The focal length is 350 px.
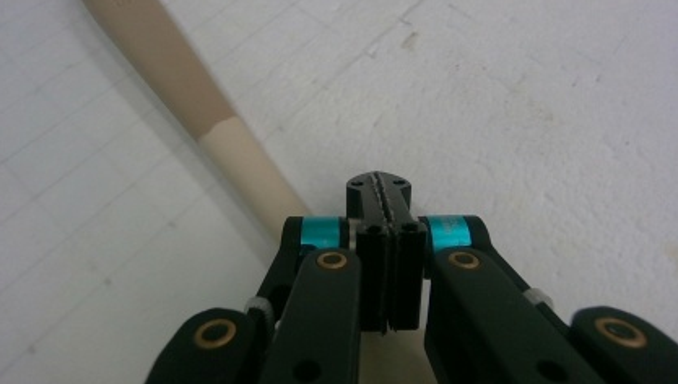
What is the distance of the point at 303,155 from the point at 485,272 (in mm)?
75

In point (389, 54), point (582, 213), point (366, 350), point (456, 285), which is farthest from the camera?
point (389, 54)

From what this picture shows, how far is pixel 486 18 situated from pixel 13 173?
18.6 centimetres

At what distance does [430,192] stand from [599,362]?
71mm

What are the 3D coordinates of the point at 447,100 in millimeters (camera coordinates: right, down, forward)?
(40, -34, 131)

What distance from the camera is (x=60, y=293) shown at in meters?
0.10

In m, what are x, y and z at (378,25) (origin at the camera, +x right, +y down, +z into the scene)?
(0.016, -0.069, 0.145)

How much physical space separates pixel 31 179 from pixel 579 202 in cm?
18.1

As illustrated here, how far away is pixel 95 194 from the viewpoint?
0.374 ft

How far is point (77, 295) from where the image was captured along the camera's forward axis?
10.2 cm

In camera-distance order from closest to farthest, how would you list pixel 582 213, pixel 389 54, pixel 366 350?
pixel 366 350 → pixel 582 213 → pixel 389 54

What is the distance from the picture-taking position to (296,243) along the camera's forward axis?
75mm

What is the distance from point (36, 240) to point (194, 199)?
0.159 ft

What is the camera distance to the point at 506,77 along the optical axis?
0.14 m

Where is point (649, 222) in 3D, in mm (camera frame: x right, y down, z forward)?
(101, 10, 114)

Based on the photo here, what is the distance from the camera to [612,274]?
0.11 metres

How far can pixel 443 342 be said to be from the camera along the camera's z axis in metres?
0.07

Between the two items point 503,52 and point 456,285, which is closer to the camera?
point 456,285

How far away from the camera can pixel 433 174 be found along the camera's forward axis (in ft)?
0.39

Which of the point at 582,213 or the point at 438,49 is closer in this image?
the point at 582,213

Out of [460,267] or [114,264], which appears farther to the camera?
[114,264]

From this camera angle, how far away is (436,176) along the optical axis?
119 millimetres

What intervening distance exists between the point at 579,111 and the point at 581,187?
3.2 cm
